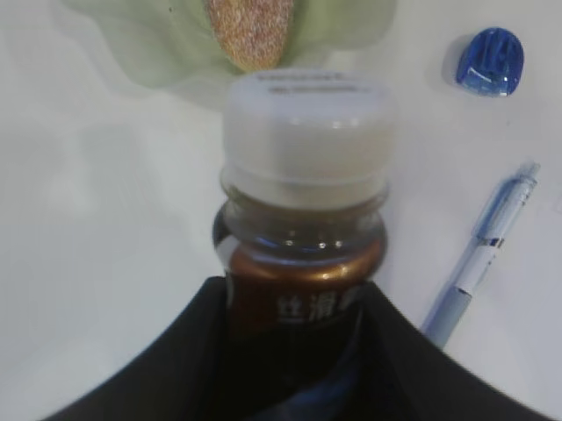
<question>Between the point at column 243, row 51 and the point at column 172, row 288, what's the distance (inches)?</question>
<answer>6.0 in</answer>
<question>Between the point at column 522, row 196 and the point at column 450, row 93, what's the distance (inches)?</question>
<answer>3.2 in</answer>
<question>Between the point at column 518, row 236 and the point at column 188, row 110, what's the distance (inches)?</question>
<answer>9.0 in</answer>
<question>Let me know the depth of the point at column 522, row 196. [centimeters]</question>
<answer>26.9 cm</answer>
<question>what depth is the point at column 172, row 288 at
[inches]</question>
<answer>10.7 in</answer>
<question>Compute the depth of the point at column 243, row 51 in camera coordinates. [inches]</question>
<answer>10.2 in</answer>
